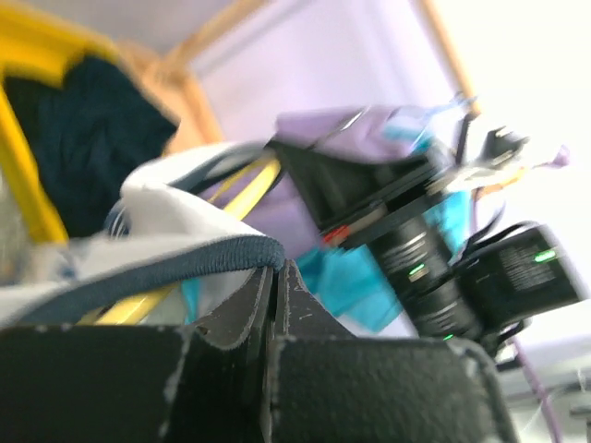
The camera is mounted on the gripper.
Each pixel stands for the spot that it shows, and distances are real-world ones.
Straight-line distance, the point at [73, 188] to the point at [250, 76]: 56.1 cm.
Ranking the point at [73, 188] and the point at [353, 161] by depth, the farther comes out as the point at [73, 188].
The estimated distance from the point at [33, 134] to the point at [353, 161] is 41.7 cm.
Of the point at [65, 214] and the point at [250, 76], the one nearer the lens is the point at [65, 214].
The z-distance from the camera to the point at [19, 275] is 41.3 cm.
In this image, the depth of the point at [33, 134] is roughly 44.8 cm.
The camera is separated from the point at [571, 67] by 62.3 cm.
